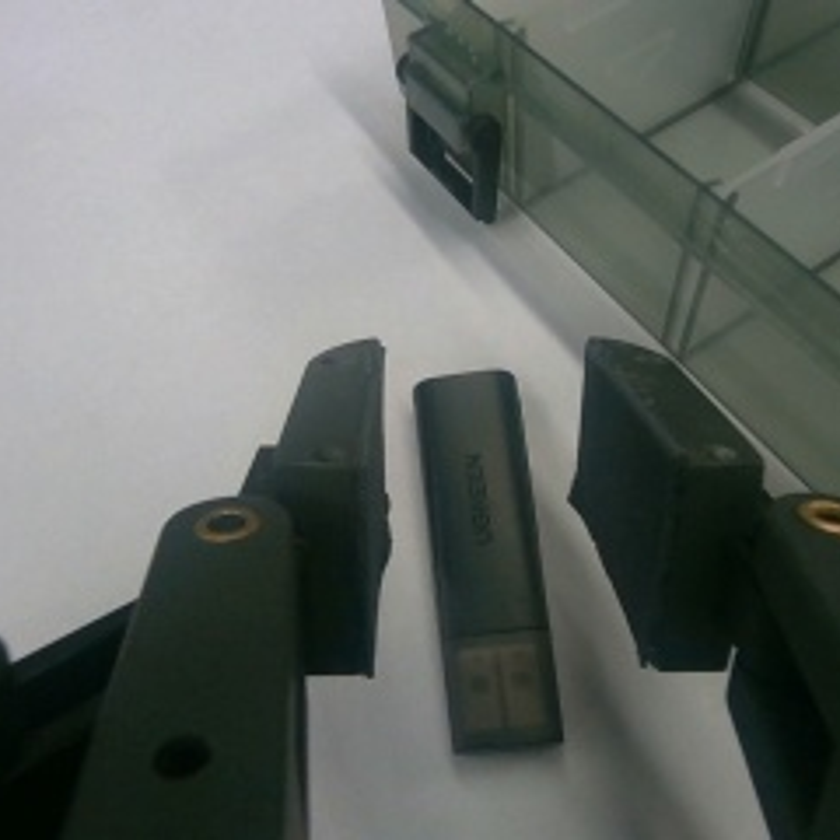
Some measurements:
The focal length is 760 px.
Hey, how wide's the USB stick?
1.6 centimetres
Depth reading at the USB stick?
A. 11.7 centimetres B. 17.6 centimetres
A.
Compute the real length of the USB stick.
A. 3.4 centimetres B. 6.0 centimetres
B.
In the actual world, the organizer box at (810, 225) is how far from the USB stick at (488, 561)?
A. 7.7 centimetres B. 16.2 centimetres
A.
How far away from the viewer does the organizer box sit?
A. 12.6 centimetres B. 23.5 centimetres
A.
